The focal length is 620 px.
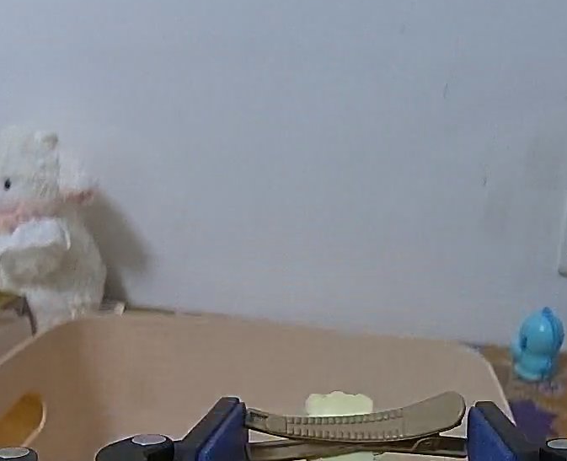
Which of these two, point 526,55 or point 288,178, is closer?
point 526,55

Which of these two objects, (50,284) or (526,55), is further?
(50,284)

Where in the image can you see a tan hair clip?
(360, 421)

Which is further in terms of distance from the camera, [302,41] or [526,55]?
[302,41]

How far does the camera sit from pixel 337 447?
139mm

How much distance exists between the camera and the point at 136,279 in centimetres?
75.8

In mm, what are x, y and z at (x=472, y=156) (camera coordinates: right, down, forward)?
(190, -77, 619)

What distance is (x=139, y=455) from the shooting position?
0.096 meters

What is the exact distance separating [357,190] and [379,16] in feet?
0.603

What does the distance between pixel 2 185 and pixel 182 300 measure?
0.254 metres

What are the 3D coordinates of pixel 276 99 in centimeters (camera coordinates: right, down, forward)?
(-0.9, -13.8, 65.7)

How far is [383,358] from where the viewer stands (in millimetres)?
406

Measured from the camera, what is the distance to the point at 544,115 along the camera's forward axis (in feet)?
1.932

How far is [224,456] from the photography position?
0.115 m

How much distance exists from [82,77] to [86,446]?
44.5cm

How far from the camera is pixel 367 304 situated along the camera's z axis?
0.689m

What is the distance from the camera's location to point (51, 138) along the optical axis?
0.656 metres

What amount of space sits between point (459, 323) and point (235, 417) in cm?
58.0
